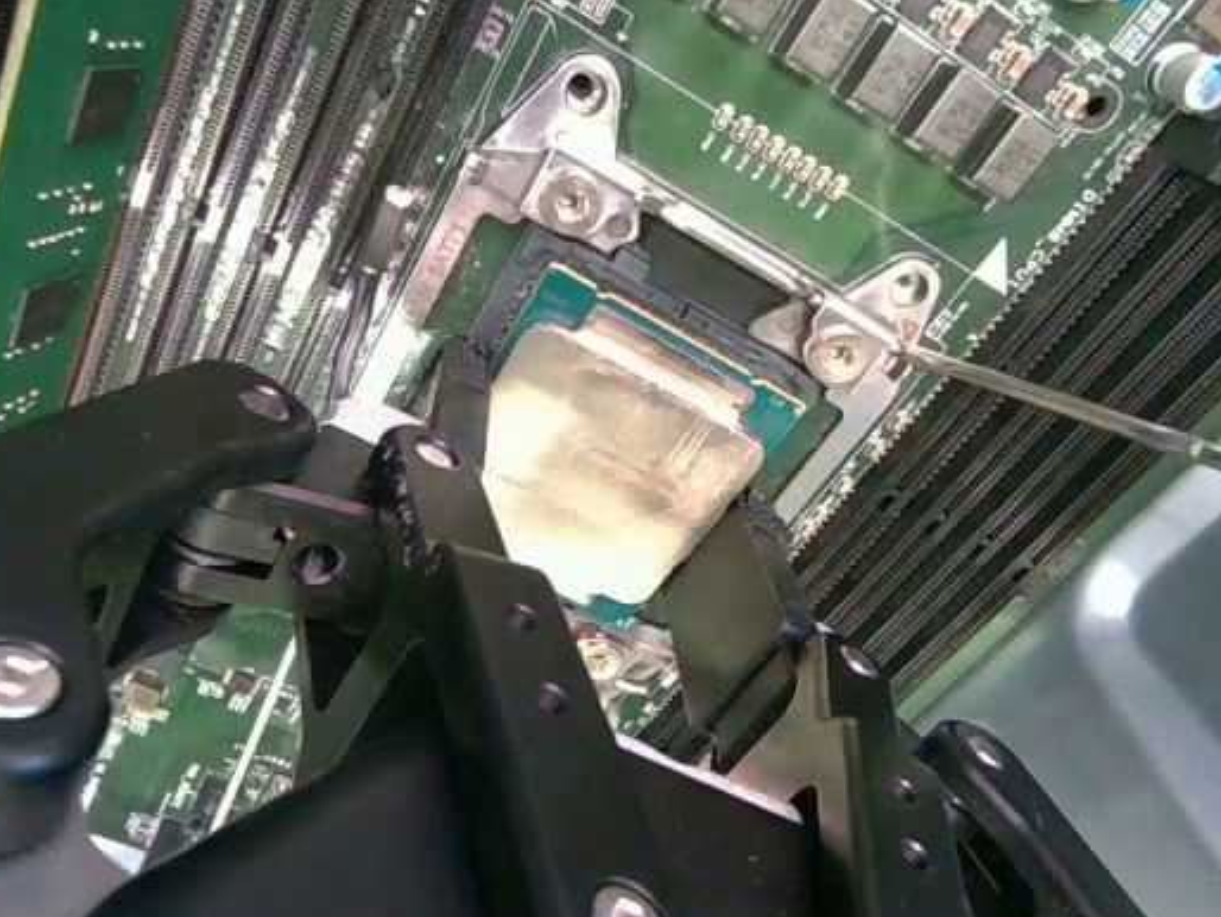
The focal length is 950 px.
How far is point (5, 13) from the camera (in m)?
0.113
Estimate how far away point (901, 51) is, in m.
0.118
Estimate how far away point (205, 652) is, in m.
0.183
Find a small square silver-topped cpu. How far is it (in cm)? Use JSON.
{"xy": [621, 450], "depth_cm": 14.3}
